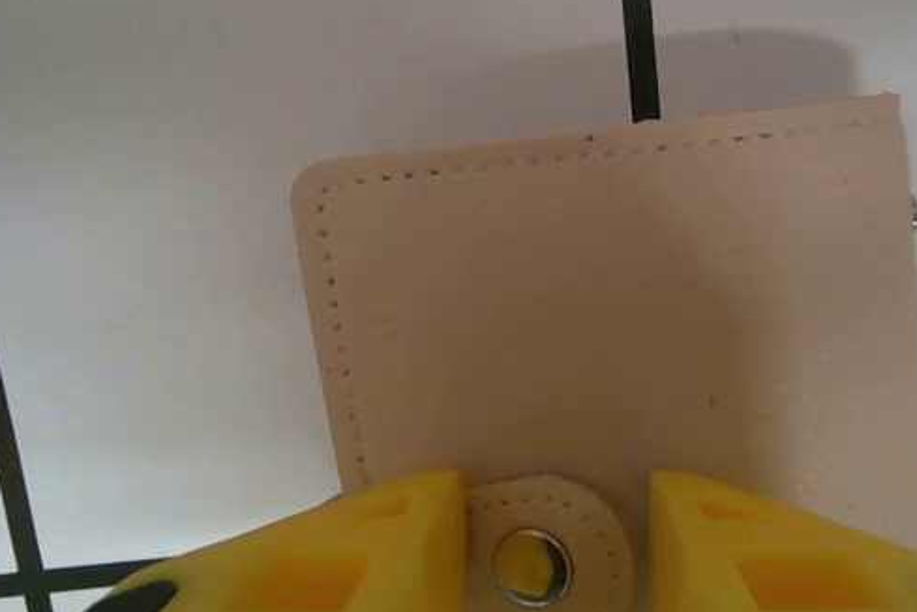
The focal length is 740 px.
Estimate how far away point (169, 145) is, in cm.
10.3
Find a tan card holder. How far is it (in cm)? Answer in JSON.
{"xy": [599, 308], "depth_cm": 9.1}
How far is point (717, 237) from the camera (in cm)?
9.2
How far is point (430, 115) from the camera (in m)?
0.103
